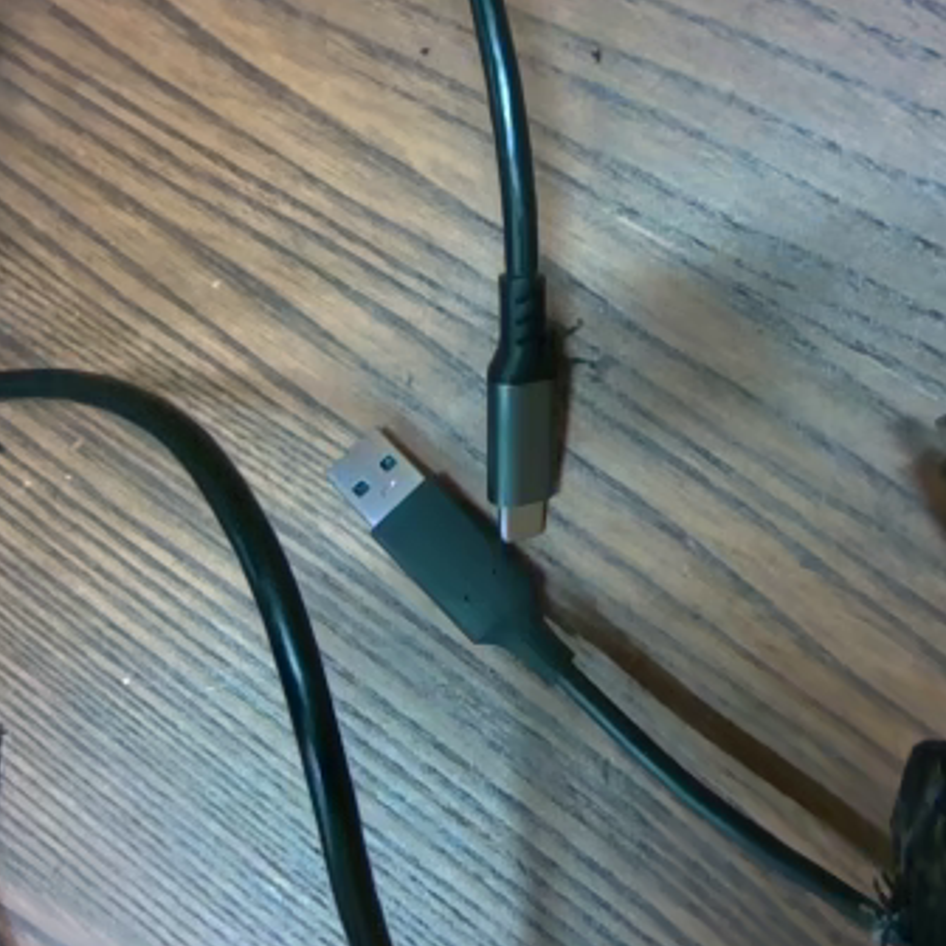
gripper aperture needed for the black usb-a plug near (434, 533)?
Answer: Approx. 15 mm.
